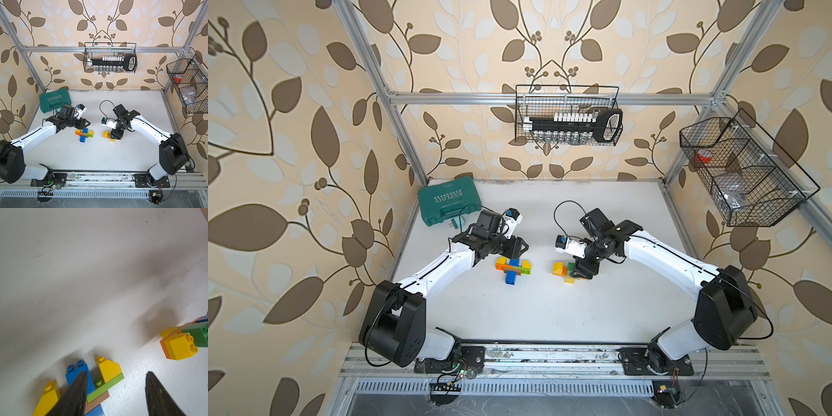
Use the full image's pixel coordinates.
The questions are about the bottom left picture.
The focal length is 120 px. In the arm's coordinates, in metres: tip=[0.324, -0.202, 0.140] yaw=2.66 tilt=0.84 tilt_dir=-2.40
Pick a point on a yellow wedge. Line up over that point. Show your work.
Yellow wedge: pixel (108, 370)
Where the gripper would land: (91, 363)
Offset right in the picture ≈ 0.021 m
Offset up in the picture ≈ -0.008 m
Picture right, in the arm's axes = (cos(yaw), sin(yaw)) = (cos(2.66), sin(2.66)) = (-0.886, 0.463)
Picture up, in the arm's axes = (-sin(yaw), cos(yaw)) = (-0.463, -0.886)
Move = offset right · picture right + offset up · picture up = 0.021 · (-0.886, 0.463) + (-0.008) · (-0.463, -0.886) = (-0.015, 0.017) m
New position = tip + move = (0.324, -0.202) + (-0.015, 0.017) = (0.309, -0.185) m
Length of the move = √((-0.015)² + 0.017²) = 0.023 m
Lined up before the move (within 0.02 m)? 0.023 ≥ 0.02, so no
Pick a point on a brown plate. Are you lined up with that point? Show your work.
Brown plate: pixel (98, 399)
Where the gripper would land: (91, 363)
Offset right in the picture ≈ 0.008 m
Offset up in the picture ≈ -0.045 m
Picture right, in the arm's axes = (cos(yaw), sin(yaw)) = (cos(2.66), sin(2.66)) = (-0.886, 0.463)
Picture up, in the arm's axes = (-sin(yaw), cos(yaw)) = (-0.463, -0.886)
Move = offset right · picture right + offset up · picture up = 0.008 · (-0.886, 0.463) + (-0.045) · (-0.463, -0.886) = (0.014, 0.044) m
New position = tip + move = (0.324, -0.202) + (0.014, 0.044) = (0.338, -0.158) m
Length of the move = √(0.014² + 0.044²) = 0.046 m
Lined up (within 0.02 m)? 0.046 ≥ 0.02, so no
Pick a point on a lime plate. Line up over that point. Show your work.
Lime plate: pixel (108, 385)
Where the gripper would land: (91, 363)
Offset right in the picture ≈ 0.020 m
Offset up in the picture ≈ -0.028 m
Picture right, in the arm's axes = (cos(yaw), sin(yaw)) = (cos(2.66), sin(2.66)) = (-0.886, 0.463)
Picture up, in the arm's axes = (-sin(yaw), cos(yaw)) = (-0.463, -0.886)
Move = offset right · picture right + offset up · picture up = 0.020 · (-0.886, 0.463) + (-0.028) · (-0.463, -0.886) = (-0.005, 0.034) m
New position = tip + move = (0.324, -0.202) + (-0.005, 0.034) = (0.319, -0.168) m
Length of the move = √((-0.005)² + 0.034²) = 0.034 m
Lined up before the move (within 0.02 m)? 0.034 ≥ 0.02, so no
